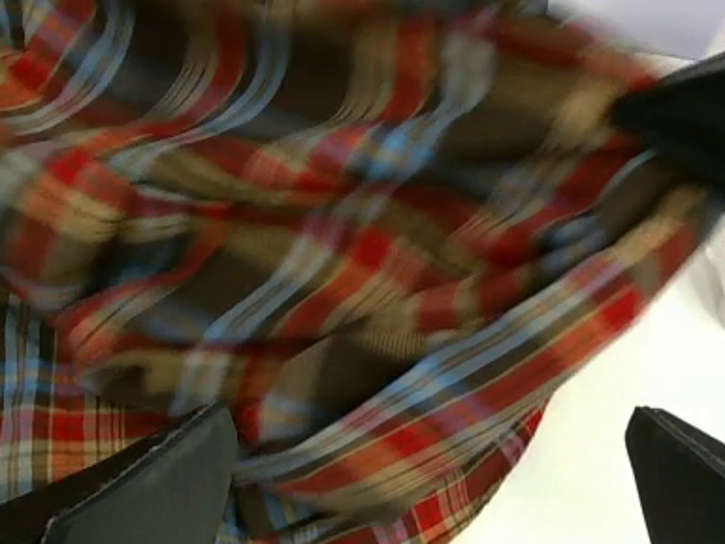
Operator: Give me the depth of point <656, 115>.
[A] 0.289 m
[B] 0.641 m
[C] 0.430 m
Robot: A
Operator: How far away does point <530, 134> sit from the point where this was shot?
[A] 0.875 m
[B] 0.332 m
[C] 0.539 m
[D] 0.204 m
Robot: B
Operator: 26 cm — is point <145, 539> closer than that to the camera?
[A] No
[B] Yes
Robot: B
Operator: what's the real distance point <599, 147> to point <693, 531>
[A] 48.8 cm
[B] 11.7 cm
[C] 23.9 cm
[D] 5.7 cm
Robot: C
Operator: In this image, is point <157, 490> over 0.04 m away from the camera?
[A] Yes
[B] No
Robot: A
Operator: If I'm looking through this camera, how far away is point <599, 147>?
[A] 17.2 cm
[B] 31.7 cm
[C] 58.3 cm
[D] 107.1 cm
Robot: B
